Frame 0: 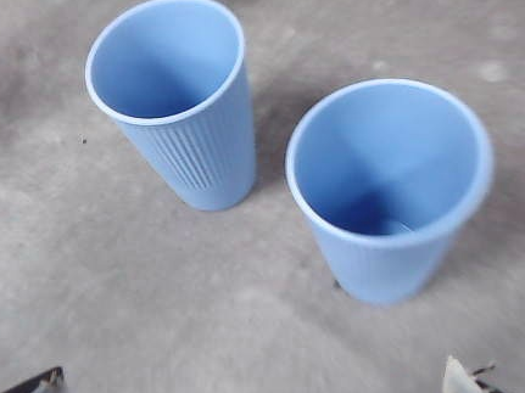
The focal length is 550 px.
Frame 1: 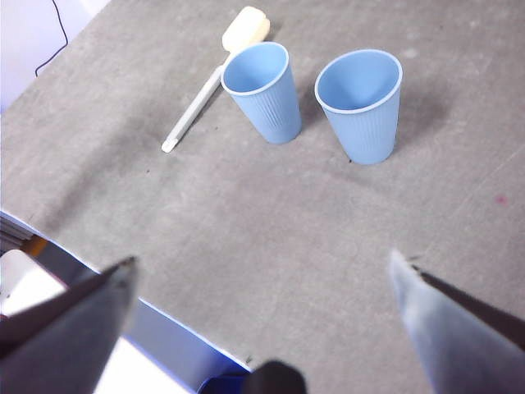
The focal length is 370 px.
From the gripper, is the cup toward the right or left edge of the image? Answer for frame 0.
left

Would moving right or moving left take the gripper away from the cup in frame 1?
left

